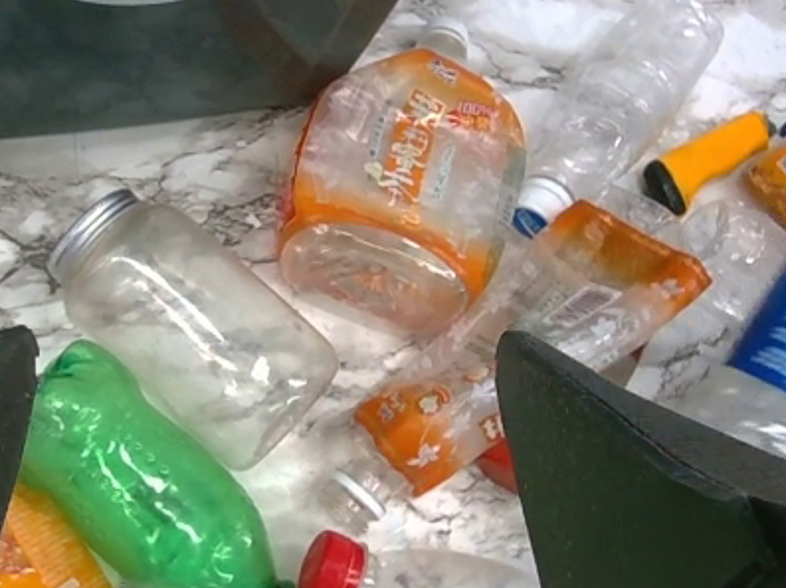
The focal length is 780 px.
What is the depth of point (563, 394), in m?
0.11
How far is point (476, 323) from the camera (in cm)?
38.7
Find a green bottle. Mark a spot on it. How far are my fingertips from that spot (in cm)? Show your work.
Where the fingertips would meet: at (264, 349), depth ≈ 14.9 cm
Green bottle: at (149, 499), depth ≈ 30.8 cm
Ahead = object depth − fingertip depth = 30.8 − 14.9 = 15.9 cm
Right of the fingertips ≈ -5.3 cm
Down from the fingertips ≈ 8.0 cm
Total distance = √(ahead² + right² + down²) = √(15.9² + (-5.3)² + 8.0²) = 18.6 cm
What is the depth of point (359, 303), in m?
0.40
